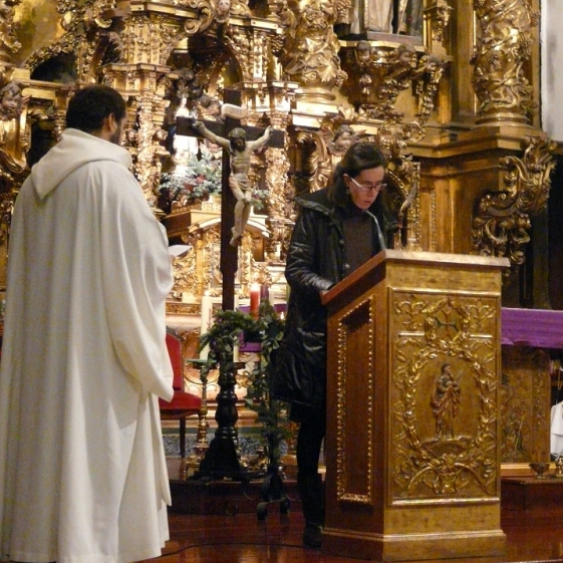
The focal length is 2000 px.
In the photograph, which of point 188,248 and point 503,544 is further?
point 188,248

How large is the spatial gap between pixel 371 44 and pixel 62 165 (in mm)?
11124

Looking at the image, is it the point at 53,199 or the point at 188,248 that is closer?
the point at 53,199

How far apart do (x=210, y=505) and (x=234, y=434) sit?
506 mm

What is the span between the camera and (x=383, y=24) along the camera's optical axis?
56.7 feet

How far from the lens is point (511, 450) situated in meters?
11.1

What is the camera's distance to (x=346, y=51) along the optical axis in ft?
56.3

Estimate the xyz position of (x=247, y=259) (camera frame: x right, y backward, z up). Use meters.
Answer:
(-0.27, -15.57, 0.17)

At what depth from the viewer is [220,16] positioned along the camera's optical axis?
1533cm

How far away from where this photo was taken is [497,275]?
7206 millimetres

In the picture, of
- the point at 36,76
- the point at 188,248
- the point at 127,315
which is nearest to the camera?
the point at 127,315

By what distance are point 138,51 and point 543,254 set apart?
482 cm

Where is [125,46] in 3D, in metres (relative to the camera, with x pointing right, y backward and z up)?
(-1.16, -14.89, 1.75)

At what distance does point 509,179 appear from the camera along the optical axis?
16.9 m

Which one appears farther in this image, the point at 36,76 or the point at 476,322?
the point at 36,76

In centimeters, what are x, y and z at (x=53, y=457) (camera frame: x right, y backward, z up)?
(-67, -585, -51)

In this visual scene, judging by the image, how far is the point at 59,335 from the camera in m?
5.95

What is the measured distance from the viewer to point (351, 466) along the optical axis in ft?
22.9

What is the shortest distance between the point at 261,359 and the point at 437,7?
341 inches

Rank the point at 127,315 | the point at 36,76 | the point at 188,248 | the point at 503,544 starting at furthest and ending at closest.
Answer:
the point at 36,76, the point at 188,248, the point at 503,544, the point at 127,315

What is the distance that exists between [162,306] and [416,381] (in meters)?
1.11

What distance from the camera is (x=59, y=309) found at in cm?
598

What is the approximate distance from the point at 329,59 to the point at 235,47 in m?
1.07
